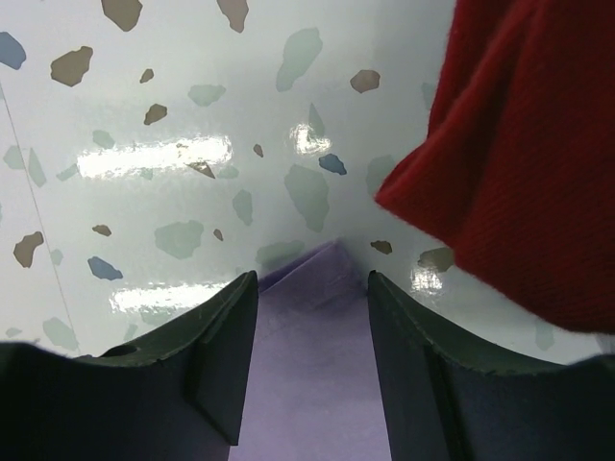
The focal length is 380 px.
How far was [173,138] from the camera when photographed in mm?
146

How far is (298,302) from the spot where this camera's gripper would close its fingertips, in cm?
1.5

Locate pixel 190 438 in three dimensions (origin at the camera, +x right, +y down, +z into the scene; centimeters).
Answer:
(-2.4, 3.9, 7.2)

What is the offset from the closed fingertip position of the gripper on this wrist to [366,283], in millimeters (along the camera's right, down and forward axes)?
(23, 2, 6)

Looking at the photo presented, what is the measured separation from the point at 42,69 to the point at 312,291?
0.135 meters

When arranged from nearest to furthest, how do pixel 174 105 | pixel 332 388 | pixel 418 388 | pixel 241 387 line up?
pixel 418 388 → pixel 241 387 → pixel 174 105 → pixel 332 388

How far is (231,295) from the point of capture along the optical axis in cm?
11.8

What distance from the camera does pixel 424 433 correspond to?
7.4 cm

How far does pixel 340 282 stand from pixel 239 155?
6.5cm

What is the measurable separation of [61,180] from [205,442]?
0.128 m

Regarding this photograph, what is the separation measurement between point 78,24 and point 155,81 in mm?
34

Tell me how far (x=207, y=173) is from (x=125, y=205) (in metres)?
0.038

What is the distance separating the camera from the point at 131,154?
149 millimetres

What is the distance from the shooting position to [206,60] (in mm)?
137

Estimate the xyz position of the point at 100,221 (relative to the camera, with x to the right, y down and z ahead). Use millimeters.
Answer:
(-90, -6, 157)

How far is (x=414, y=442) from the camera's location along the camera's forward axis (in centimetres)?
8.1

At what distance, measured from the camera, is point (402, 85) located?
13.5 centimetres

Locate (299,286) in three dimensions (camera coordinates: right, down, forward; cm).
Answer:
(-0.7, 2.1, 15.8)

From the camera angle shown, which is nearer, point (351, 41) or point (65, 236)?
point (351, 41)

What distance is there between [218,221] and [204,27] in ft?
0.235

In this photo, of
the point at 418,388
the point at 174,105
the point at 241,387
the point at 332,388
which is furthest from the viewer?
the point at 332,388

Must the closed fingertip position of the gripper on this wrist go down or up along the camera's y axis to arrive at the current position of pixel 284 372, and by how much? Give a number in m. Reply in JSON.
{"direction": "down", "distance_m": 0.043}

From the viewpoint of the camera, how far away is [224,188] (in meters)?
0.150

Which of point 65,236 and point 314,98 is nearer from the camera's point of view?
point 314,98

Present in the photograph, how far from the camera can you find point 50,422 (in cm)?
3.9

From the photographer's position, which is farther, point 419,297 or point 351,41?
point 419,297

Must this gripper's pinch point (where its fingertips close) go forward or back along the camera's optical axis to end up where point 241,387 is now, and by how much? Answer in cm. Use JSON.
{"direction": "back", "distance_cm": 3.1}
